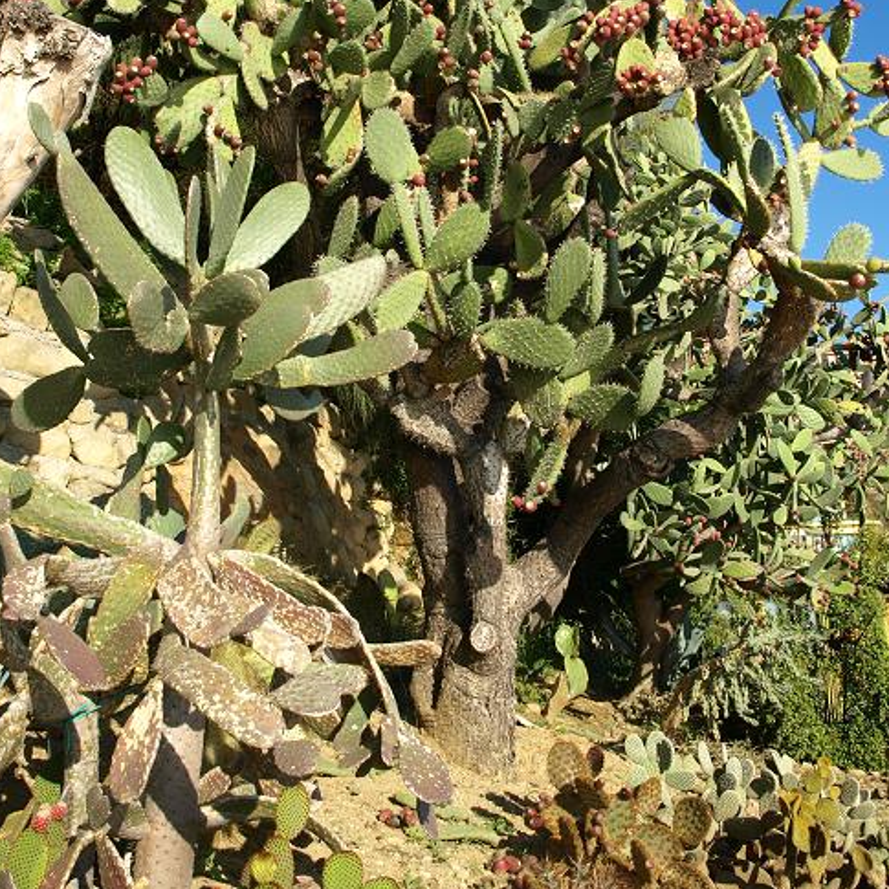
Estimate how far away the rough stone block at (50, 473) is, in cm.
478.1
